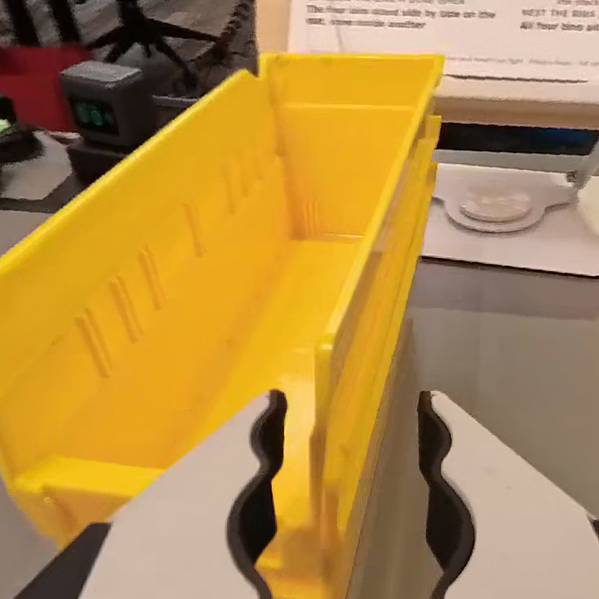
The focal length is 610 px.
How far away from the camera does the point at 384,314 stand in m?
0.244

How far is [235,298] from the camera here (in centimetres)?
34.2

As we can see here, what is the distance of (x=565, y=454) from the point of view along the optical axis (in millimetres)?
325

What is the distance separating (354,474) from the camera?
20.0cm

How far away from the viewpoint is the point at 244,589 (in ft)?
0.247

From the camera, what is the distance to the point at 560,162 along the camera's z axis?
0.629m
